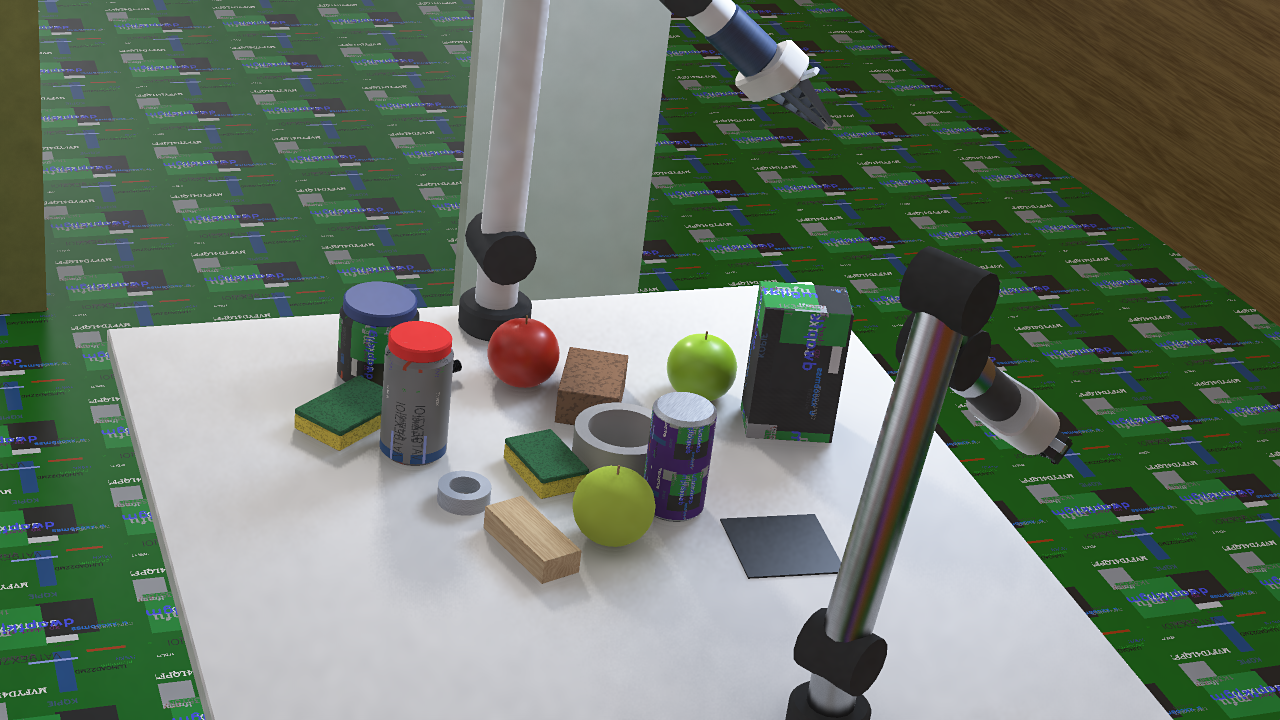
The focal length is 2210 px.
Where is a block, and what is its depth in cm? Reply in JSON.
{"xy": [532, 539], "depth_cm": 217.7}
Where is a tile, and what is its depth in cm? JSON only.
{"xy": [781, 546], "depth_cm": 225.8}
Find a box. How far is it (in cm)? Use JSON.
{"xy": [589, 382], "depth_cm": 242.5}
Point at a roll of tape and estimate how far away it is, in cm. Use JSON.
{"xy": [461, 500], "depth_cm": 223.9}
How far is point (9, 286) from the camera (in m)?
4.261
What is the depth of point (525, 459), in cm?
230.5
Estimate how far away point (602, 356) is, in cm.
247.8
